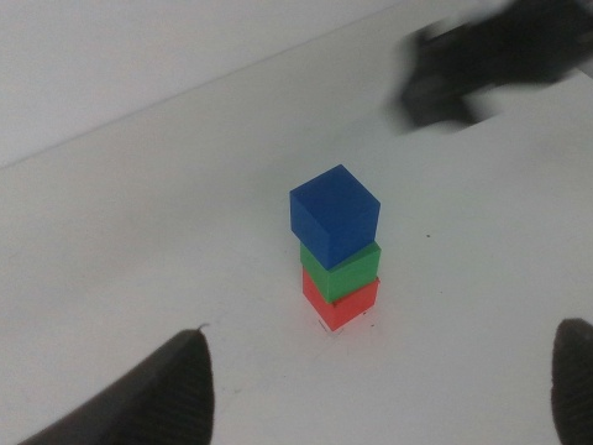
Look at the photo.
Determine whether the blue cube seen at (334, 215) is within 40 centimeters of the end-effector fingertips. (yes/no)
Yes

